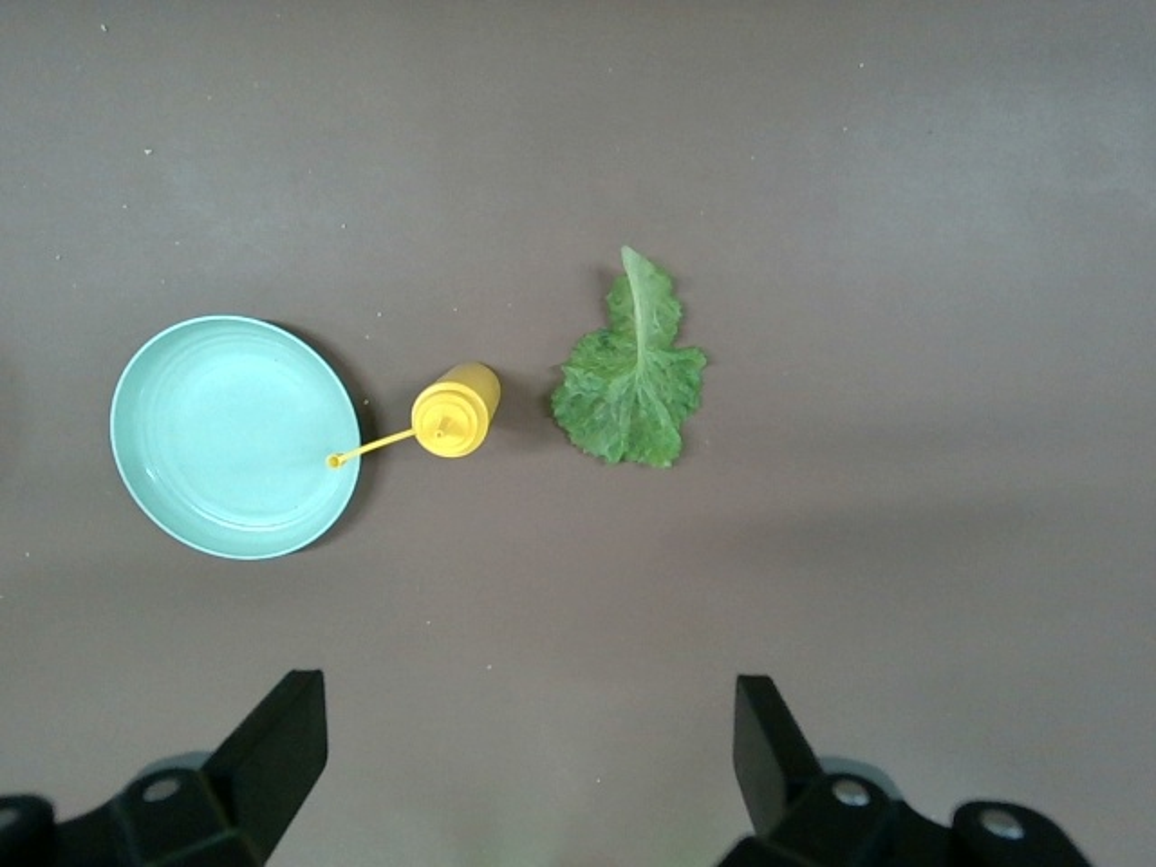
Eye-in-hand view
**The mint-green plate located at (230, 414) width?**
Around 19.6 centimetres.

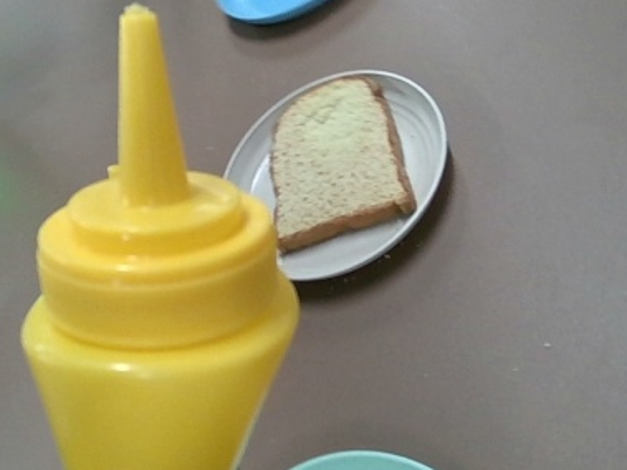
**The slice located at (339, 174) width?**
Around 10.9 centimetres.

